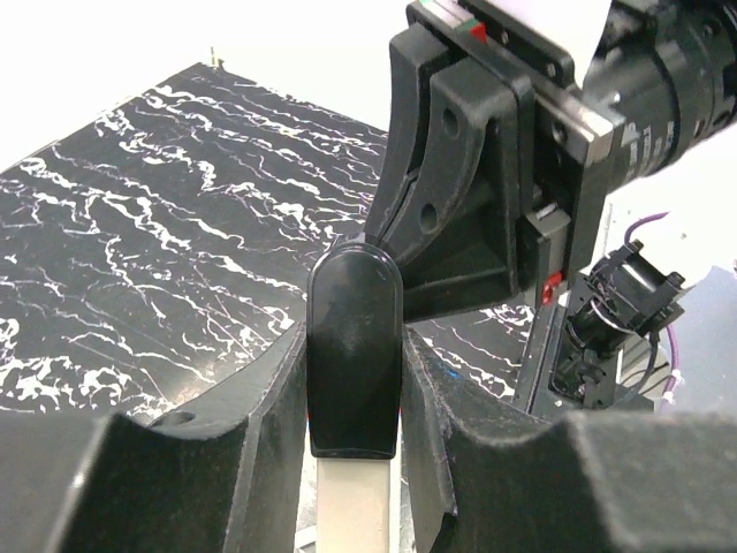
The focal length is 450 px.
**How long would a straight line from pixel (661, 259) to pixel (92, 387) be?
1: 56 centimetres
2: 110 centimetres
3: 427 centimetres
4: 217 centimetres**
1

**What is the distance between the camera and pixel (552, 387)?
1: 72 centimetres
2: 102 centimetres
3: 50 centimetres**
3

**For this photo, is pixel (661, 259) or pixel (372, 119) closer to the camera?
1: pixel (661, 259)
2: pixel (372, 119)**
1

